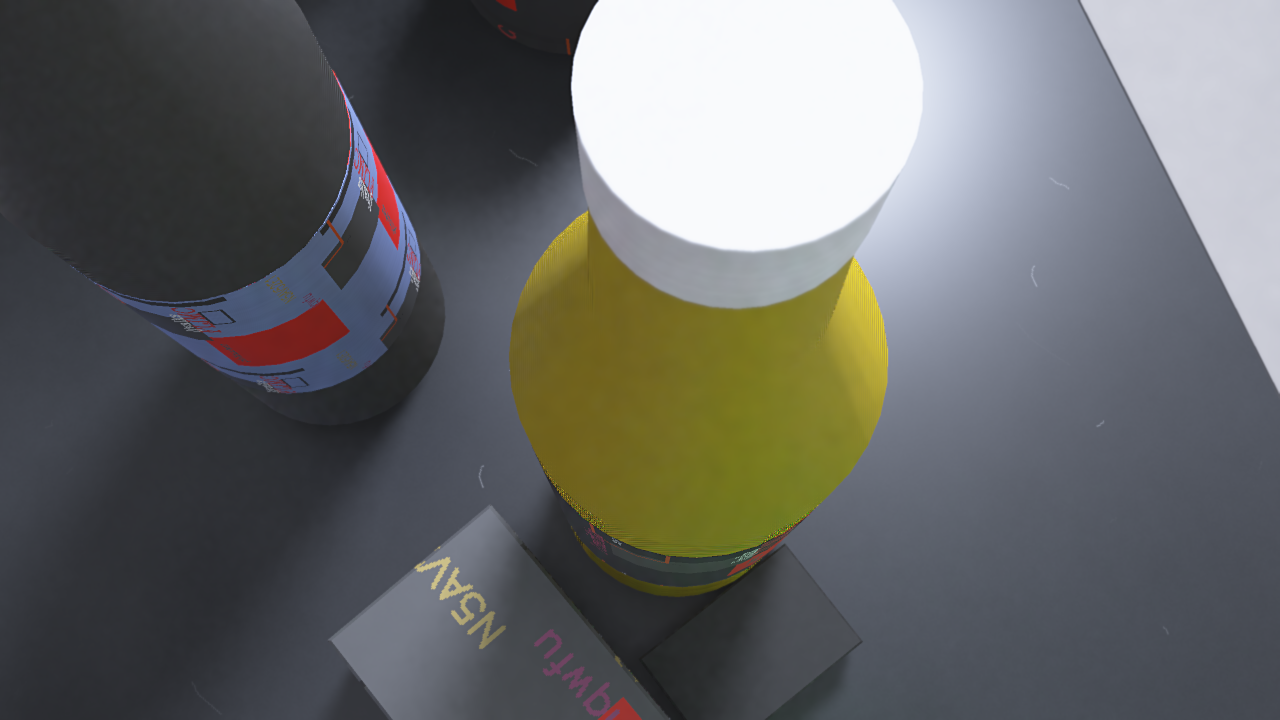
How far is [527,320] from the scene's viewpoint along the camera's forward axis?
18.8cm

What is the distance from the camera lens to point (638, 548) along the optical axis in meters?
0.21

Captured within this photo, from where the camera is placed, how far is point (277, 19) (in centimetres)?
20.0

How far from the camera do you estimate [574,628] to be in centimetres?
28.4

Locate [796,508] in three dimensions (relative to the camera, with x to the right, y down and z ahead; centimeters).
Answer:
(2.4, 2.2, 18.7)

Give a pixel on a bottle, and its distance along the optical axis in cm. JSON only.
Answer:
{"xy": [715, 278], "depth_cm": 11.1}

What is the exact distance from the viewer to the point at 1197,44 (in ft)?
3.93

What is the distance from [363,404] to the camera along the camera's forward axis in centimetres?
32.1

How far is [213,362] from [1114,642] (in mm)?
233

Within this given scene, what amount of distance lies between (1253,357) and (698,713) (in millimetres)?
180

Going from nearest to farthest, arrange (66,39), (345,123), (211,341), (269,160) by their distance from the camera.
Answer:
(66,39), (269,160), (345,123), (211,341)

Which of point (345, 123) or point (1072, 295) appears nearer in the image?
point (345, 123)

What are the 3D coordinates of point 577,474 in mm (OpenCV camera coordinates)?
(-9, 17, 185)

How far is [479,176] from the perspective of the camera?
1.154ft

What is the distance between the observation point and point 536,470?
1.087 feet

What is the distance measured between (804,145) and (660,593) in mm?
223

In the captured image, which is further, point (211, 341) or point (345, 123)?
point (211, 341)
